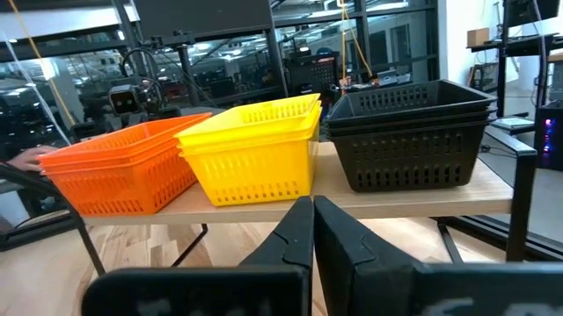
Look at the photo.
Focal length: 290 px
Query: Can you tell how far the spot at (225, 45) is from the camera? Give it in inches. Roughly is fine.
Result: 143 inches
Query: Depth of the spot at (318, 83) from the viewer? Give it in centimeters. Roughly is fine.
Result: 287 centimeters
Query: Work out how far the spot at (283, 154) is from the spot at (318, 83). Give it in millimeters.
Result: 2761 millimeters
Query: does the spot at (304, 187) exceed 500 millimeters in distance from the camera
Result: no
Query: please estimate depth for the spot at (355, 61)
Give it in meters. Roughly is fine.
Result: 3.93 meters
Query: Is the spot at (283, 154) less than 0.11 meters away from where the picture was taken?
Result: no
